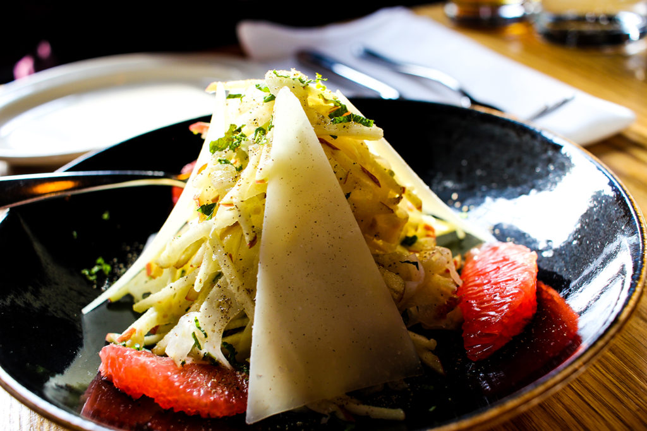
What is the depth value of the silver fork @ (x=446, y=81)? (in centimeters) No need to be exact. 47 centimeters.
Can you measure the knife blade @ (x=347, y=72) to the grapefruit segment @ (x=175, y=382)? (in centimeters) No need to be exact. 25 centimeters.
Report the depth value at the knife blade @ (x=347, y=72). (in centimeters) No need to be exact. 47 centimeters.
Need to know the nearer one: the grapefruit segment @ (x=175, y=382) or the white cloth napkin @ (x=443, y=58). The grapefruit segment.
